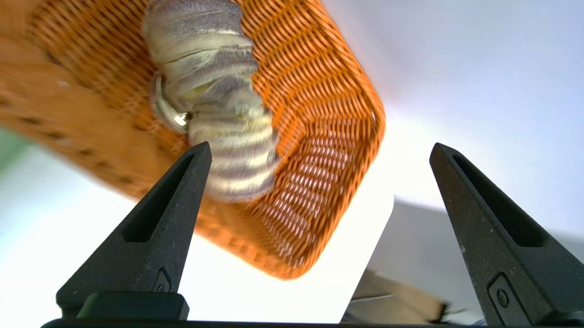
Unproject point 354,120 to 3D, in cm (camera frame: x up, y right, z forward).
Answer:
(4.6, 6.1, 30.1)

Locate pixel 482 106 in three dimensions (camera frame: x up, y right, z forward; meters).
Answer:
(0.049, 0.156, 0.244)

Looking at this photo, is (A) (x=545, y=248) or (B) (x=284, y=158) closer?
(A) (x=545, y=248)

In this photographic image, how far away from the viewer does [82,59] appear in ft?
0.674

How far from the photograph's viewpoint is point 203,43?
19.1 centimetres

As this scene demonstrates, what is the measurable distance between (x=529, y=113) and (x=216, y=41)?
9.40 inches

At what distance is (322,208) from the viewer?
27.6cm

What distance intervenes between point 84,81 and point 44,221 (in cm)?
10.4

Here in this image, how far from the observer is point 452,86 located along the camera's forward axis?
0.795 ft

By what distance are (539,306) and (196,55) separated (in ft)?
0.662

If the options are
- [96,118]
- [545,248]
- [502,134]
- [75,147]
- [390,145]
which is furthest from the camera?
[390,145]

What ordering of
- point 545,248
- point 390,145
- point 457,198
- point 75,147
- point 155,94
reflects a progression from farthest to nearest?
point 390,145, point 155,94, point 75,147, point 457,198, point 545,248

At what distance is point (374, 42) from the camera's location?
0.804 feet

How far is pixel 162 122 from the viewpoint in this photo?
235 mm

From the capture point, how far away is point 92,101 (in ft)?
0.653

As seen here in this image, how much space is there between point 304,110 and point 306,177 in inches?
2.85

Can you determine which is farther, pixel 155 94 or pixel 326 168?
pixel 326 168

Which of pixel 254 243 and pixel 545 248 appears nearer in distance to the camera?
pixel 545 248

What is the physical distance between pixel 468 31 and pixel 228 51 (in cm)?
16.2

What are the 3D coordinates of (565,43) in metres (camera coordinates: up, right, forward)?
(0.073, 0.161, 0.175)

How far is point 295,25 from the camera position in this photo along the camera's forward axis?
246 millimetres

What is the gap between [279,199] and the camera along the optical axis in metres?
0.302

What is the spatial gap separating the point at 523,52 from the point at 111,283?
0.248m
